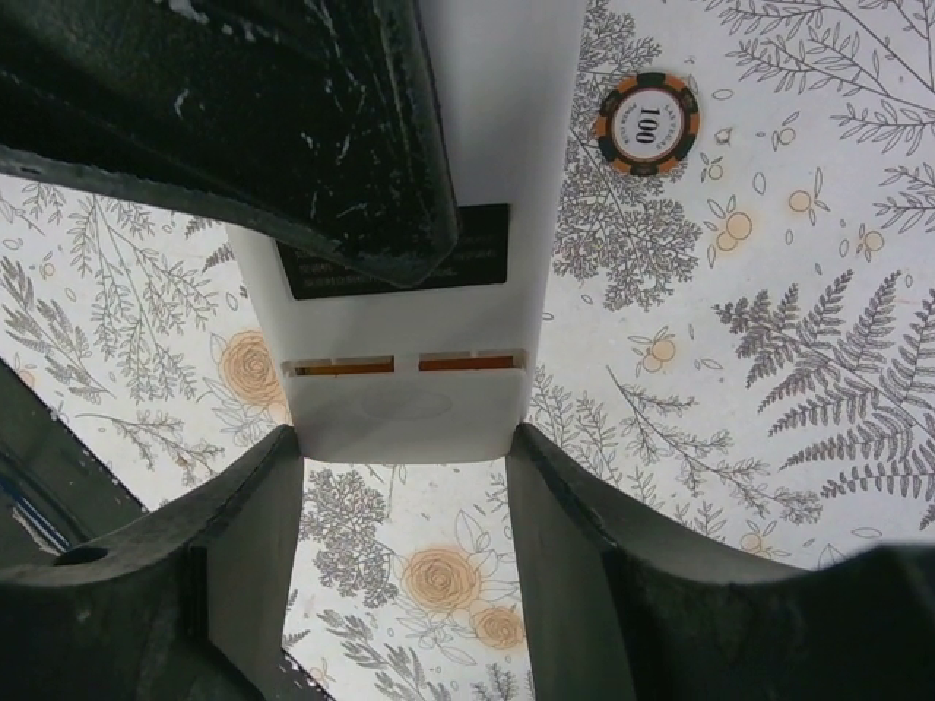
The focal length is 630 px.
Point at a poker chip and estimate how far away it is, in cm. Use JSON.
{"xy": [646, 127], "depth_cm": 25.3}
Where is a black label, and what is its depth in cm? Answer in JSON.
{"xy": [474, 266], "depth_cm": 10.4}
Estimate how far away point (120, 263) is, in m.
0.316
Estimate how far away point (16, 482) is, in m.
0.366
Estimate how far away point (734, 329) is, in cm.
27.2
